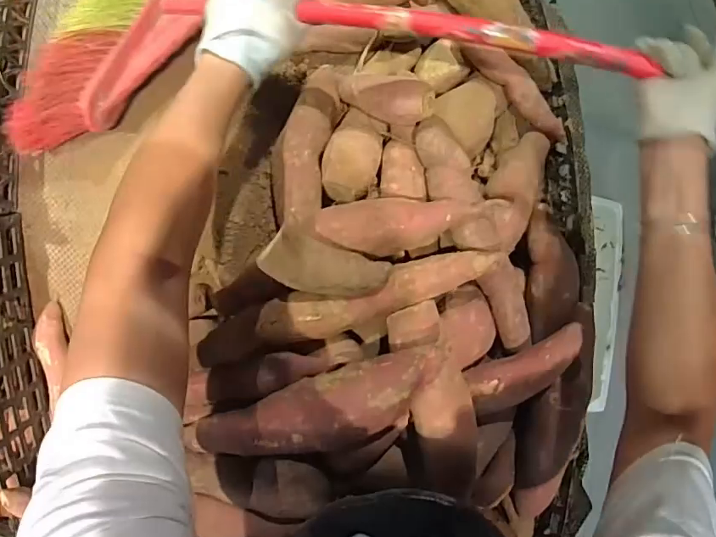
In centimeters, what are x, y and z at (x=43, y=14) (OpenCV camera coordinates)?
(-35.9, -29.2, 46.8)

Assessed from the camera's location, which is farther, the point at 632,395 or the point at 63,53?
the point at 63,53

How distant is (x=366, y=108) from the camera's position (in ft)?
1.633

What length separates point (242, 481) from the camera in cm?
42.7

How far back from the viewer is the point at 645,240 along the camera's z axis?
35.5 centimetres

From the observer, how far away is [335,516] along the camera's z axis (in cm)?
31.3

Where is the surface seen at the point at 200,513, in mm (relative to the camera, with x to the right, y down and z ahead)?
(-134, 233, 431)

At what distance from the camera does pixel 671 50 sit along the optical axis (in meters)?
0.331

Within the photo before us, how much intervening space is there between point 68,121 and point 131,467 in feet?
1.107

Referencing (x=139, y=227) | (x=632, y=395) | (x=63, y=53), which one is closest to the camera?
(x=139, y=227)

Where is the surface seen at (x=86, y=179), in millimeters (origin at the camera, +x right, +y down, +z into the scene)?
(-279, -88, 479)

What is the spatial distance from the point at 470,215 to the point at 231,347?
244 millimetres

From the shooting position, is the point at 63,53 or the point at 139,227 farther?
the point at 63,53

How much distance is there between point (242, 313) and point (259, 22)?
0.253m

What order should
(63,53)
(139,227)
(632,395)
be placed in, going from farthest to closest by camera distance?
(63,53)
(632,395)
(139,227)

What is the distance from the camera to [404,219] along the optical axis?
454 millimetres

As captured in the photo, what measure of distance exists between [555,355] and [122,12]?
1.728 feet

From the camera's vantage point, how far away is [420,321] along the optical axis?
44.4 centimetres

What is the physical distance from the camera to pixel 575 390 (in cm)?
48.1

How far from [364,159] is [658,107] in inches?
11.17

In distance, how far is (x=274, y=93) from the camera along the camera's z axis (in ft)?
1.798

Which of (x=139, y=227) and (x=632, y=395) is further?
(x=632, y=395)

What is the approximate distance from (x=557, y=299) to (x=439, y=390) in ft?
0.642
